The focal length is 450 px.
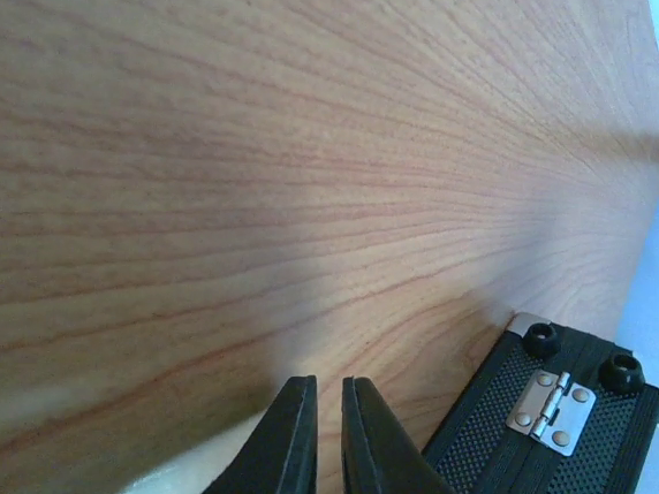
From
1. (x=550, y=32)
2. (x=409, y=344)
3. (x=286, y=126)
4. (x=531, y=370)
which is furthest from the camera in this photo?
(x=531, y=370)

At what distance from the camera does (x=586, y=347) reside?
19.6cm

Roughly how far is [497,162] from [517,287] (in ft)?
0.266

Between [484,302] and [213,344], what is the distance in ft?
0.417

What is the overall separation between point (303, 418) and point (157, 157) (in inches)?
1.87

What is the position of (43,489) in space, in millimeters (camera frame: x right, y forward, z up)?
(-40, 63, -34)

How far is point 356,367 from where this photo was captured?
4.58 inches

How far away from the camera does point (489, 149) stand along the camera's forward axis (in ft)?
0.464

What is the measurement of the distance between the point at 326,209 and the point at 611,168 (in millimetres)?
272

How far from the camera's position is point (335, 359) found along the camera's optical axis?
10.8cm

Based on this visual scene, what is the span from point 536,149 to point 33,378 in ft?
0.575

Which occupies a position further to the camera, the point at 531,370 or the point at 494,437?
the point at 531,370

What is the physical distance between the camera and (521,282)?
0.685 feet

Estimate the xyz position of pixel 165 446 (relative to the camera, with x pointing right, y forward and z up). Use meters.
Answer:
(-0.028, 0.077, -0.034)

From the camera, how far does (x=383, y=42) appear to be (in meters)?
0.092

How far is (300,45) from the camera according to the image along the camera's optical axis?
7.6cm

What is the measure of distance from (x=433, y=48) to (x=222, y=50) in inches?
2.36

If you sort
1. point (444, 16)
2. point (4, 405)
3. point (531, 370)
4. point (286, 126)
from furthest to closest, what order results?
point (531, 370) > point (444, 16) > point (286, 126) > point (4, 405)

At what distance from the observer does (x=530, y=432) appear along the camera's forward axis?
0.167 meters

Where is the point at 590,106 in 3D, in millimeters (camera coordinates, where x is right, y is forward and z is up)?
(128, 218, 69)

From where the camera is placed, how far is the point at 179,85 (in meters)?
0.062

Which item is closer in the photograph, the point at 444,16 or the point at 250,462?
the point at 250,462

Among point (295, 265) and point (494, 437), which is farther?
point (494, 437)
